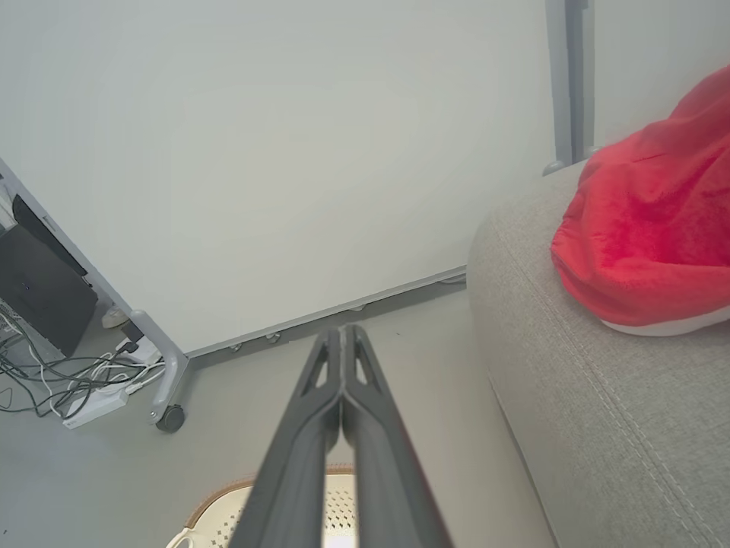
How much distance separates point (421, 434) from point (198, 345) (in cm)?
61.3

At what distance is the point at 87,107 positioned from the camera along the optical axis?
0.617 metres

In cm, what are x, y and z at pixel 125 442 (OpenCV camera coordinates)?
(-60.0, 42.1, 85.4)

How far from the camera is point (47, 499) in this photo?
2.527 feet

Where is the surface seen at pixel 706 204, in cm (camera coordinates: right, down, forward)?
(19.2, -3.9, 22.1)

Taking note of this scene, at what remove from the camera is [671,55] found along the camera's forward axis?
659 mm

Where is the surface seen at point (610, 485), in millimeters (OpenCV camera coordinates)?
(150, 129, 225)

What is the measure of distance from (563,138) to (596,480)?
65.1cm

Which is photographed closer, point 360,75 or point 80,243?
point 360,75

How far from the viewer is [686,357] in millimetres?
227

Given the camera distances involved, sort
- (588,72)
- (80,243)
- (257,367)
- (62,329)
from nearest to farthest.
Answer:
(588,72) → (80,243) → (257,367) → (62,329)

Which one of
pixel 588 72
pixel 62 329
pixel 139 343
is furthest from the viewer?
pixel 62 329

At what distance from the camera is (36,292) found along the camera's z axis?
1.350m

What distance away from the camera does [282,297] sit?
33.79 inches

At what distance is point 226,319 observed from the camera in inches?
34.75

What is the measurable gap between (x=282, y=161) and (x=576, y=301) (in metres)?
0.556

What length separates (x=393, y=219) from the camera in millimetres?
777

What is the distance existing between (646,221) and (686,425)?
132 millimetres

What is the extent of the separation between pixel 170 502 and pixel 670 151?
0.897m

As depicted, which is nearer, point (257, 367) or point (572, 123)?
point (572, 123)

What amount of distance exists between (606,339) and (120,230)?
2.733 feet

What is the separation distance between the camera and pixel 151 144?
65.9 cm
